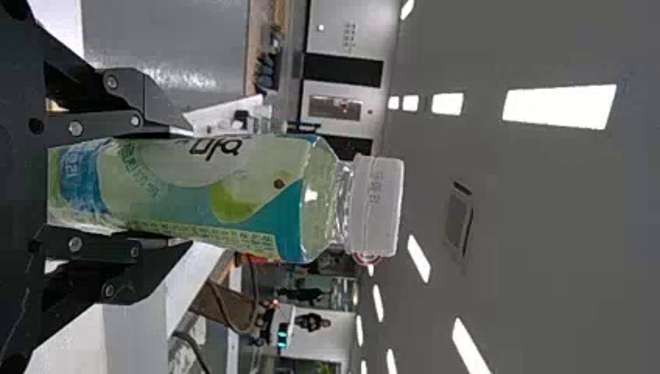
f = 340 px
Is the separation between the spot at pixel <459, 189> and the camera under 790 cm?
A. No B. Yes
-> B.
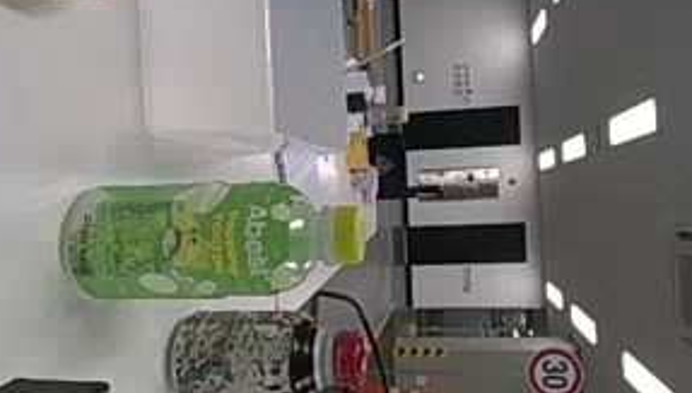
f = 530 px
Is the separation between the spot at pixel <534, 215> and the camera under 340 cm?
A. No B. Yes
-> A.
